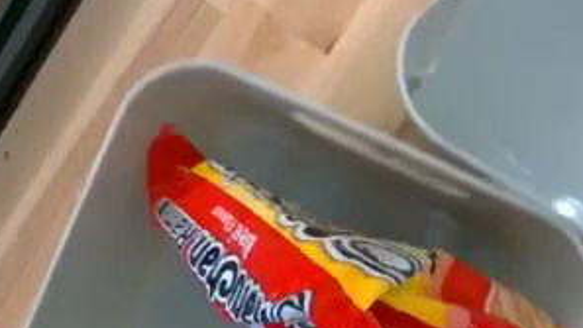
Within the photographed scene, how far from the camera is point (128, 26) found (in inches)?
10.34

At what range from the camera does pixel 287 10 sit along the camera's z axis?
257mm

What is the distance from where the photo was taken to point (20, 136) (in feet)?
0.87

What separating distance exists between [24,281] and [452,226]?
0.18 m

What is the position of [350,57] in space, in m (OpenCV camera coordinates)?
(0.023, -0.040, 0.253)

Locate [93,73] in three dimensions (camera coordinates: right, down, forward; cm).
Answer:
(-8.1, -3.6, 26.3)

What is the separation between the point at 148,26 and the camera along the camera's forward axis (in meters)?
0.26

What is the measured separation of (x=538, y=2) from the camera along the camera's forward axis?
0.805 feet

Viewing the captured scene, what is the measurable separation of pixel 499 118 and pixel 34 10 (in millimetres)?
181

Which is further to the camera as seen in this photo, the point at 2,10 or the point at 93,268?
the point at 2,10

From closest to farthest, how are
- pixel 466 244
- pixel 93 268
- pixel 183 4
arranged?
pixel 93 268 → pixel 466 244 → pixel 183 4

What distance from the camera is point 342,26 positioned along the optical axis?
25.4cm

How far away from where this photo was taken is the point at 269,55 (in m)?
0.26

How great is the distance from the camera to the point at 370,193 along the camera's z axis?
0.24 metres

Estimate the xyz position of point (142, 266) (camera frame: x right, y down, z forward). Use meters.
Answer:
(-0.058, 0.040, 0.244)

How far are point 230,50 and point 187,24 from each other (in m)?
0.02

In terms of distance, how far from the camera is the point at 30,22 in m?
0.25

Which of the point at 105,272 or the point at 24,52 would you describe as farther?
the point at 24,52

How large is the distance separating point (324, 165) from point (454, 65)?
0.06 metres

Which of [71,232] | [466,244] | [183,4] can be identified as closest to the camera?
[71,232]

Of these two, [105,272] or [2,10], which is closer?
[105,272]

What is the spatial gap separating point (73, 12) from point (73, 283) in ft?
0.40

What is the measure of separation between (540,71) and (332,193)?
3.52 inches
